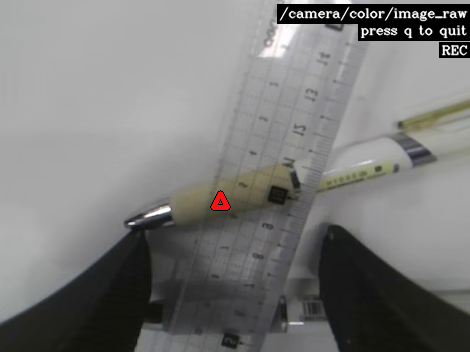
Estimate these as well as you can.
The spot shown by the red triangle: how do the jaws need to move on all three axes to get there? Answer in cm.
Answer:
Left: 0.4 cm / up: 1.9 cm / back: 0.8 cm.
